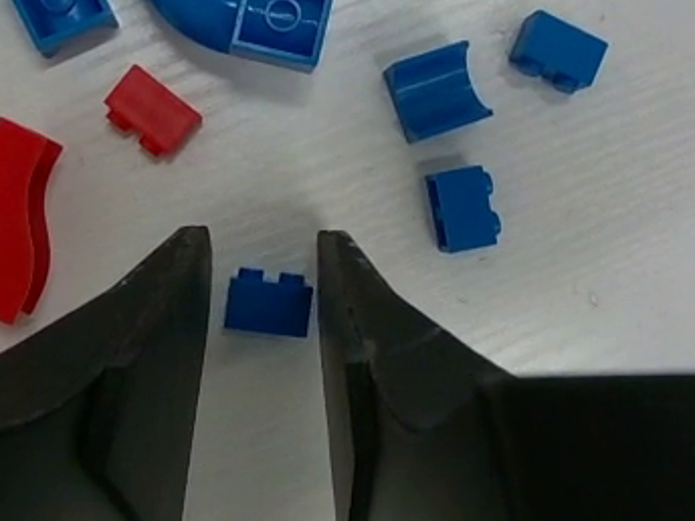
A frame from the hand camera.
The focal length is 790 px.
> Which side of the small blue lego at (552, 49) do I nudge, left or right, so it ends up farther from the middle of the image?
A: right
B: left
B
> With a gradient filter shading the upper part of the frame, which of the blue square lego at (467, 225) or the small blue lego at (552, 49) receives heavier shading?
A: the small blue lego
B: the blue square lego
A
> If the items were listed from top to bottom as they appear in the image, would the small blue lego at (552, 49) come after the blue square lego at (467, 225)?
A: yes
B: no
B
